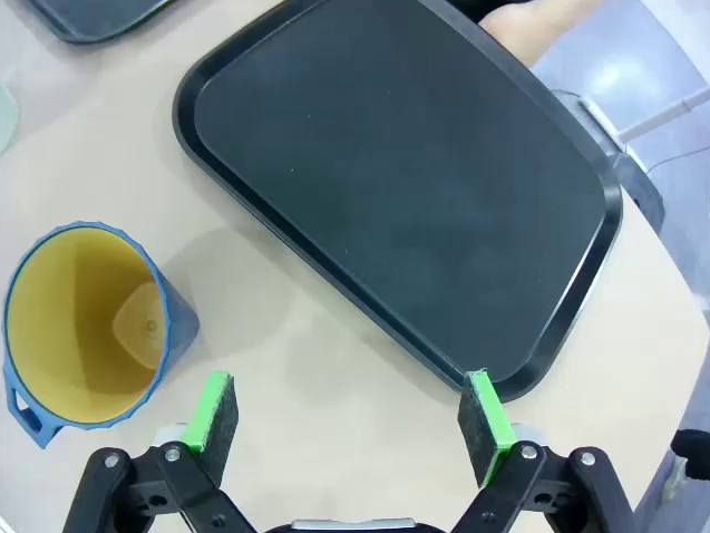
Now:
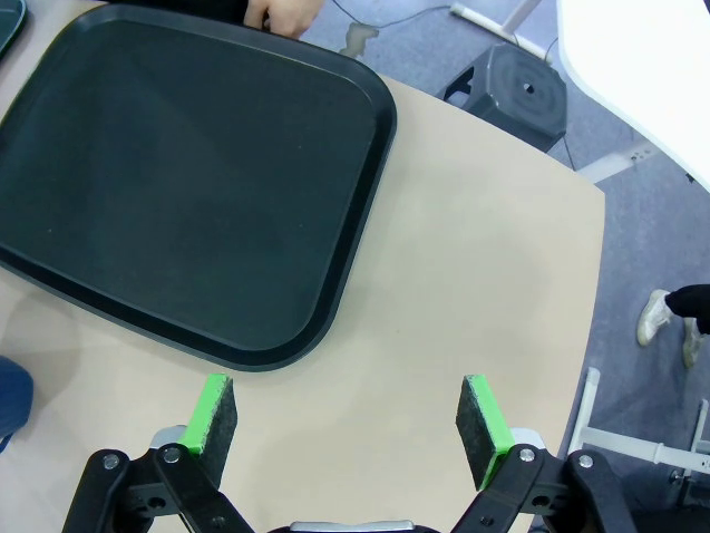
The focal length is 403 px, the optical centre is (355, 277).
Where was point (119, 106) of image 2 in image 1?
[404, 83]
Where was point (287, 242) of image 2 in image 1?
[525, 291]
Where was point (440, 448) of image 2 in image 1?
hidden
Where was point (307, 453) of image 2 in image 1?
[468, 486]
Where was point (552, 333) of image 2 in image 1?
[651, 434]
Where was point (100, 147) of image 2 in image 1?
[376, 114]
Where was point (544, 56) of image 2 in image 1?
[644, 174]
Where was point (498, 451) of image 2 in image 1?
on the gripper
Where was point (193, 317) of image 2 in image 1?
[429, 329]
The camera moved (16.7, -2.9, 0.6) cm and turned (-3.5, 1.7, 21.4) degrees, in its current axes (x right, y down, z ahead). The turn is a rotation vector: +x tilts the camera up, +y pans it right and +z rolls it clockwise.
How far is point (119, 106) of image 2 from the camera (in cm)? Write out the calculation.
Same point in image 1: (404, 83)
Lens distortion: too large to triangulate
Estimated depth ≈ 27.7 cm
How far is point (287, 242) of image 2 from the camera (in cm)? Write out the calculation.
Same point in image 1: (525, 291)
Lens distortion: too large to triangulate
Estimated depth ≈ 29.5 cm
